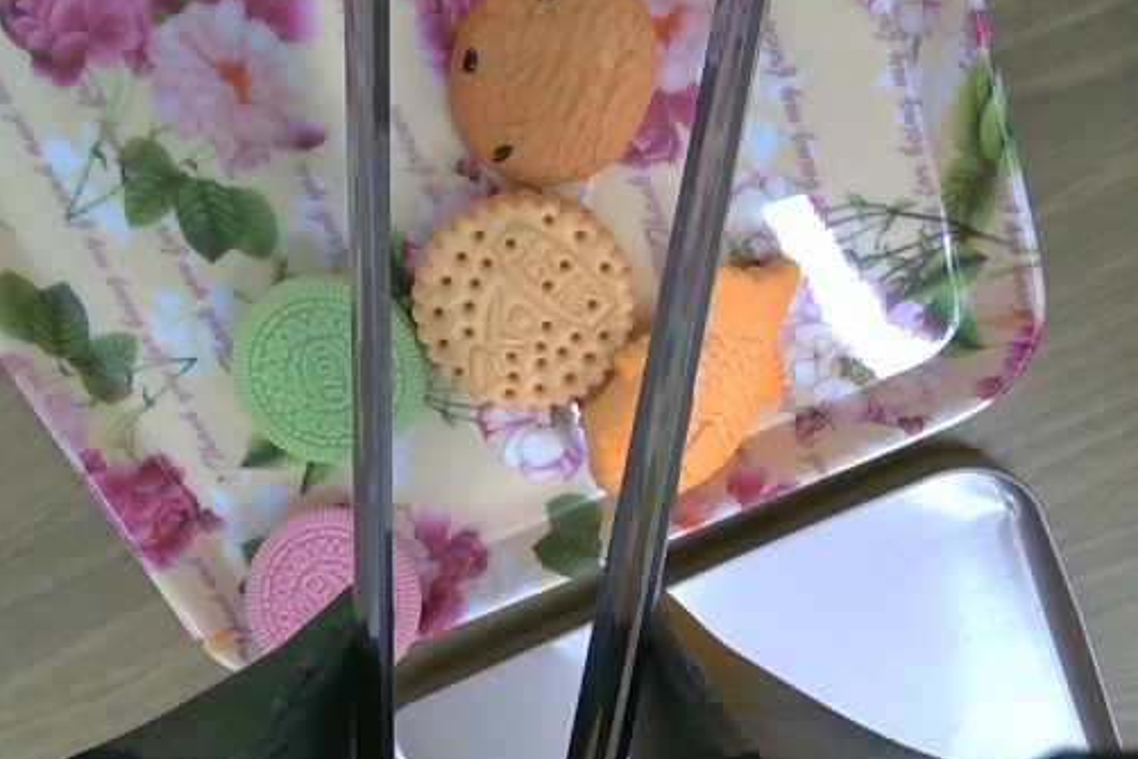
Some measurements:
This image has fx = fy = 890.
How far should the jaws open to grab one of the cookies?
roughly 48mm

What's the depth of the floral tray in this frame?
roughly 191mm

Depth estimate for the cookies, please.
roughly 189mm

